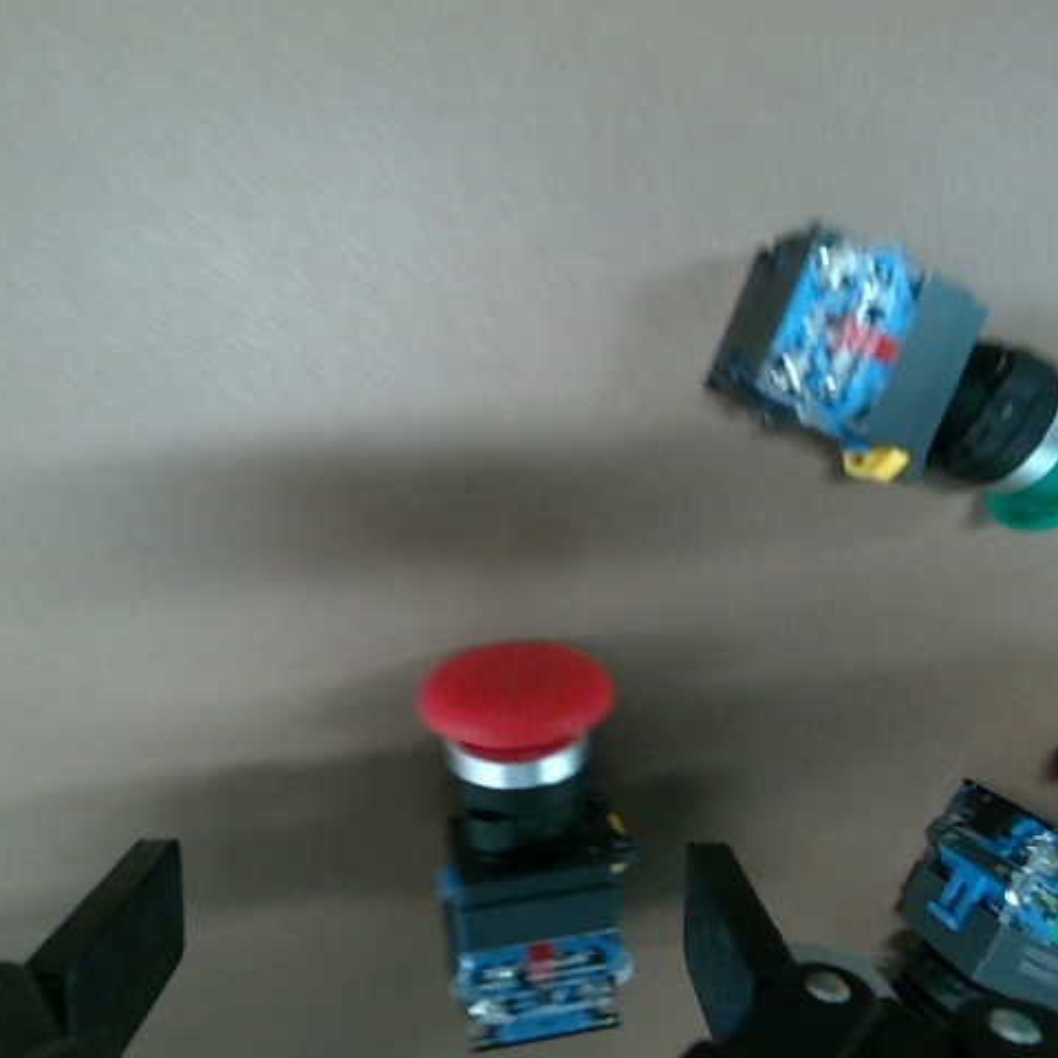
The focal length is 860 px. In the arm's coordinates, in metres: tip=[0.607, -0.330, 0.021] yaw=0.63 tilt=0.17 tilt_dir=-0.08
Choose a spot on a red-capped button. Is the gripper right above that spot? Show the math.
Red-capped button: at (510, 699)
Going straight down, the gripper lands at: (426, 784)
Gap right in the picture: about 0.017 m
Gap up in the picture: about 0.028 m
Picture right, in the arm's axes = (cos(yaw), sin(yaw)) = (cos(0.63), sin(0.63)) = (0.808, 0.589)
Picture up, in the arm's axes = (-sin(yaw), cos(yaw)) = (-0.589, 0.808)
Move = gap right * picture right + gap up * picture up = 0.017 * (0.808, 0.589) + 0.028 * (-0.589, 0.808) = (-0.003, 0.033) m
Target = tip + move = (0.607, -0.330) + (-0.003, 0.033) = (0.604, -0.297) m
Distance to move = sqrt((-0.003)^2 + 0.033^2) = 0.033 m
Lined up (within 0.02 m)? 0.033 >= 0.02, so no
